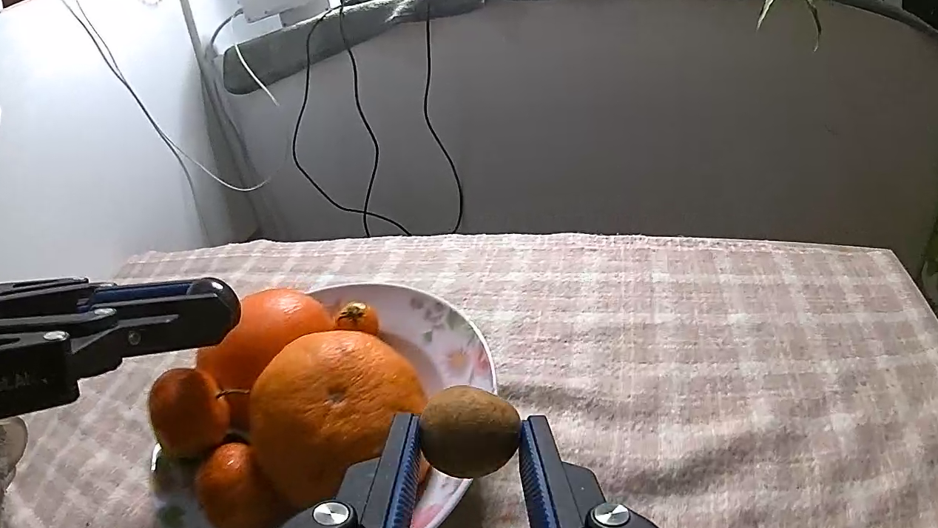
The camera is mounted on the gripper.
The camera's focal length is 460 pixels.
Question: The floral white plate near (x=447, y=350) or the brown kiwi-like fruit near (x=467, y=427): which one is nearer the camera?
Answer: brown kiwi-like fruit

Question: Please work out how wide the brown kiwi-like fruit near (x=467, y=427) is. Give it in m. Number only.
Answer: 0.025

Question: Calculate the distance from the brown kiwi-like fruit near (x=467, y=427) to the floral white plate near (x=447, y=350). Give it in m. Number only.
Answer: 0.106

